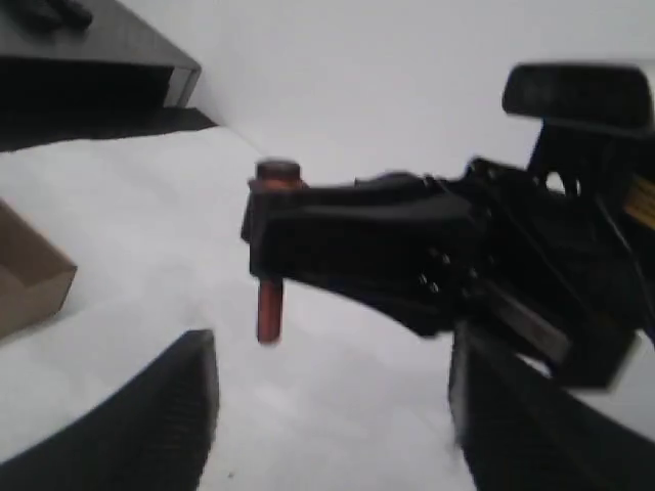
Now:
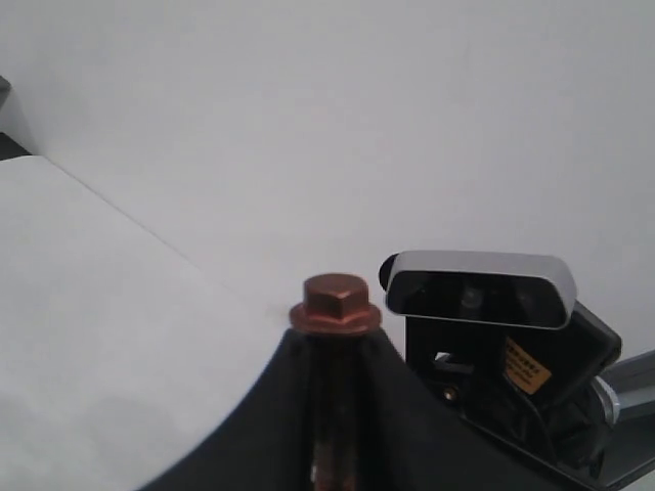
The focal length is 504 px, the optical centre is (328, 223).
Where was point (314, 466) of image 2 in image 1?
moved
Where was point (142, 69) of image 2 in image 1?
[317, 38]
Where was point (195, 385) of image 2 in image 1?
[362, 341]
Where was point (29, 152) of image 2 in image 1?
[219, 125]
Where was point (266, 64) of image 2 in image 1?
[439, 20]
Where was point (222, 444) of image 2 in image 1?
on the gripper
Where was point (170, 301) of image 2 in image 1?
hidden
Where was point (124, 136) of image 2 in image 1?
[299, 105]
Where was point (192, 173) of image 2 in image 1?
[361, 139]
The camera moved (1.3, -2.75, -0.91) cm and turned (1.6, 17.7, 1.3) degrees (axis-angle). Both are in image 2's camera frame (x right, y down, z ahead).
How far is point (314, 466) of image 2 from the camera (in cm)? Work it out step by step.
In image 1: it moved, so can't triangulate
Estimated depth ≈ 10.9 cm
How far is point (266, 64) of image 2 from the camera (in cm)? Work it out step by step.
In image 1: (439, 20)
Lens distortion: small
With the camera's turn undone = (439, 20) rotated by (-1.6, -17.7, -1.3) degrees = (277, 39)
Disparity in y = 39 − 64 = -25 px
Pixels from centre = 39 − 223 = -184 px
Depth = (focal length × move down − pixels from centre × move ahead) / disparity = (504 × (-2.75) − (-184) × (-0.91)) / (-25) = (-1386 − 167.44) / (-25) = -1553.44 / (-25) = 62.1 cm
